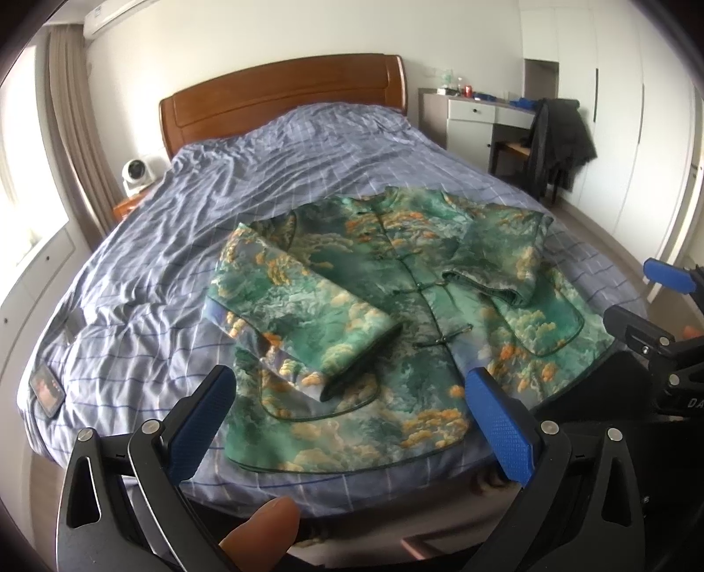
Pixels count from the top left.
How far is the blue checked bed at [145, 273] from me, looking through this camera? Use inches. 20.1 inches
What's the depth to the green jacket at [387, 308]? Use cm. 37.3 centimeters
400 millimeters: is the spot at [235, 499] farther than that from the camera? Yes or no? No
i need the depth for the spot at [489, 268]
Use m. 0.395 meters
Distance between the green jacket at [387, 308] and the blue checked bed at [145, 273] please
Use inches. 22.0 inches
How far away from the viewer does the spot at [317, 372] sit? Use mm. 279 millimeters
